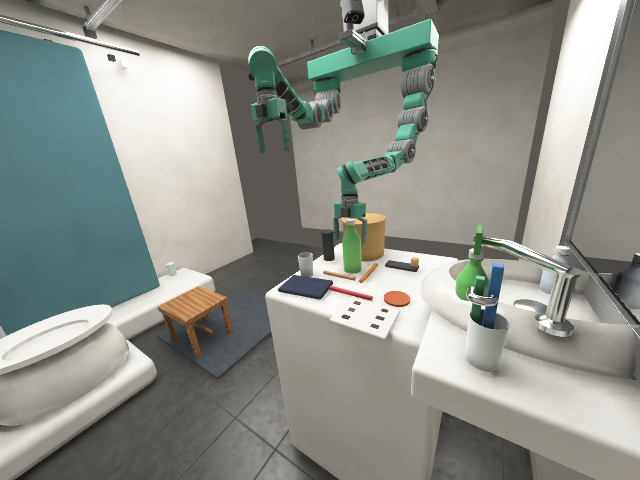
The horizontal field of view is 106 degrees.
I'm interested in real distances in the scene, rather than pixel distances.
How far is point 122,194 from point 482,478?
2944mm

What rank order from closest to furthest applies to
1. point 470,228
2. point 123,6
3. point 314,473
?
point 314,473 < point 123,6 < point 470,228

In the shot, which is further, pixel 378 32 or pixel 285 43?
pixel 285 43

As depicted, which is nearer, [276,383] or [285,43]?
[276,383]

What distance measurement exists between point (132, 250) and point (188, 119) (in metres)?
1.594

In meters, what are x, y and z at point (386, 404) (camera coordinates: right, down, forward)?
(0.202, 0.500, 0.734)

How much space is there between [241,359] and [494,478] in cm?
147.7

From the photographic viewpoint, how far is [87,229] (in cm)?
191.2

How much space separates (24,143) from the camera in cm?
160.5

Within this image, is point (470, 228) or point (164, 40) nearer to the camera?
point (164, 40)

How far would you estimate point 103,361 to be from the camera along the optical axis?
1393 millimetres

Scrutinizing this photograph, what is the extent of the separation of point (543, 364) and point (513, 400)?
0.119 m

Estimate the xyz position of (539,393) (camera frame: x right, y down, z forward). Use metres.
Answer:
(0.357, 0.250, 0.393)

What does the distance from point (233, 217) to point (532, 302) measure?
3347 millimetres

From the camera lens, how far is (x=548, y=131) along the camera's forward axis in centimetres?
151.5

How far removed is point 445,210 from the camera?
3.388 m

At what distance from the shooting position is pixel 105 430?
132.0 centimetres

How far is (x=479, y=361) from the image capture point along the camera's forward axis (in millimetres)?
437

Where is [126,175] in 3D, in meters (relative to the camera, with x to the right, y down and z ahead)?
(-1.874, -0.625, 2.340)

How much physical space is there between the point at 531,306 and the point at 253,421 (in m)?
1.392

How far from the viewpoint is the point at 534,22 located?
2415 millimetres

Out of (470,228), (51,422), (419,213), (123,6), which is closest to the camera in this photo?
(51,422)

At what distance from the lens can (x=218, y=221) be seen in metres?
3.224
